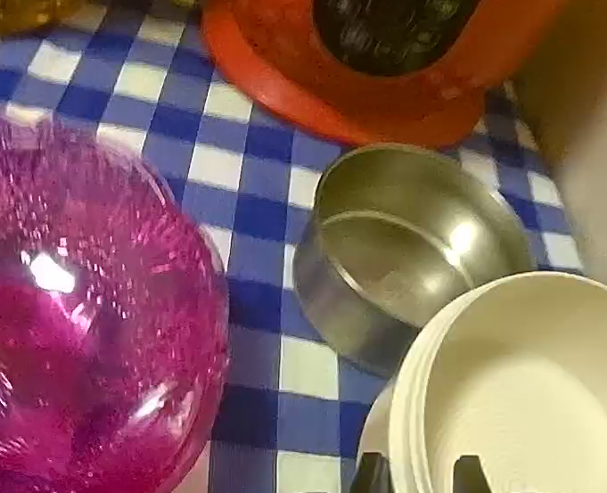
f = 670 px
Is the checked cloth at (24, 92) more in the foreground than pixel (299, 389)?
Nope.
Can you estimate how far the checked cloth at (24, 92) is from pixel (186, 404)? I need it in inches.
8.9 in.
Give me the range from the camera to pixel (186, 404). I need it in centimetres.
21.5 cm.
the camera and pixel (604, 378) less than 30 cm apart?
Yep.
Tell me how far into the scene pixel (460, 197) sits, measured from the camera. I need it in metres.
0.343 m.
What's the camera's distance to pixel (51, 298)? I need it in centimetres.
25.6 cm.
